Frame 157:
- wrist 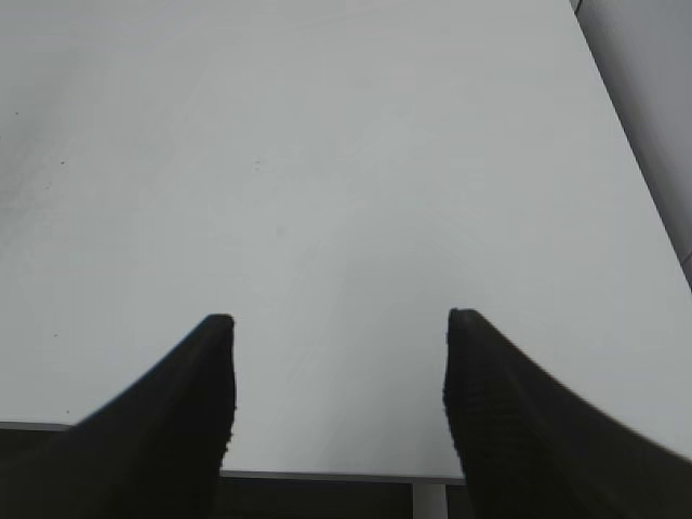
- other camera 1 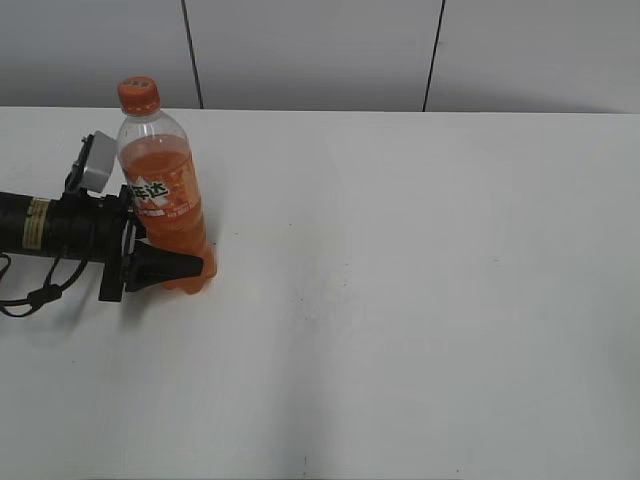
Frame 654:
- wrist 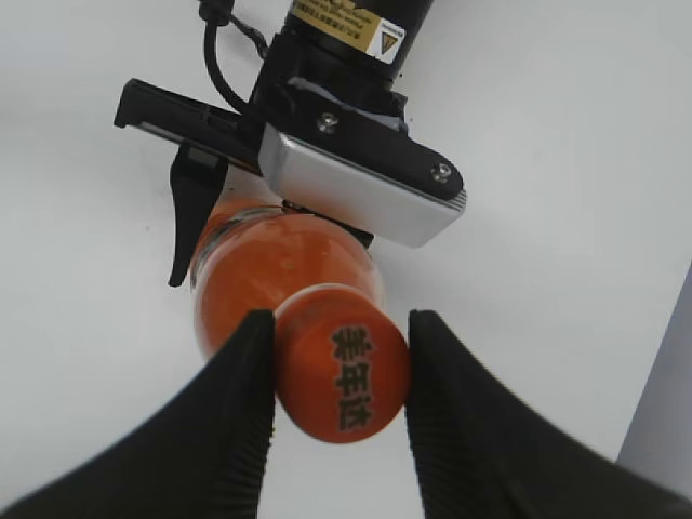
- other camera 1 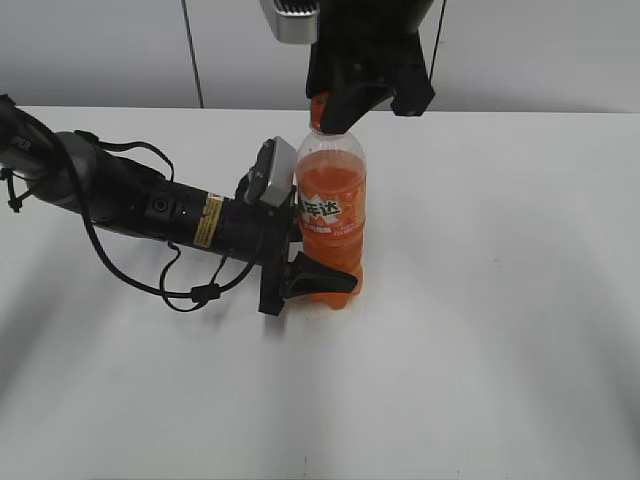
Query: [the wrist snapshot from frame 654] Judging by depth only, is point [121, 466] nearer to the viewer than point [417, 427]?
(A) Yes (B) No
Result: (A)
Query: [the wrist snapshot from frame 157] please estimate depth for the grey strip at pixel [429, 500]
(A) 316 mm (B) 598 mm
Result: (A)
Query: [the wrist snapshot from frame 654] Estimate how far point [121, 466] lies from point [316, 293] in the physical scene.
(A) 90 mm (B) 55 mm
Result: (B)
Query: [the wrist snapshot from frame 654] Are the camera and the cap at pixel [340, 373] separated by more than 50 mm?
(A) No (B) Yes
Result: (B)
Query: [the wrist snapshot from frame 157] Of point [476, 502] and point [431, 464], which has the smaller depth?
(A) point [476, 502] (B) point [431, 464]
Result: (A)
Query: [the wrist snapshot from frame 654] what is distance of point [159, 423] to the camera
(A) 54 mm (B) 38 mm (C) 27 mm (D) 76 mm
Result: (D)
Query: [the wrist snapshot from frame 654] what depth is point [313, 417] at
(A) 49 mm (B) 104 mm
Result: (B)
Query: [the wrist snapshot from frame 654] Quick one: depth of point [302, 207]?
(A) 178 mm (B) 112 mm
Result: (A)
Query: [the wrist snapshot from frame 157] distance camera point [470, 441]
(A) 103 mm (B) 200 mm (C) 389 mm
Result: (A)
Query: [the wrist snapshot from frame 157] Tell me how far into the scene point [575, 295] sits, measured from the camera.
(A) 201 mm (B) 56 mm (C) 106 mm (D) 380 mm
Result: (D)
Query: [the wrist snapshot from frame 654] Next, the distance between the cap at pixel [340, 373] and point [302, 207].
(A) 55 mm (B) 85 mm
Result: (B)
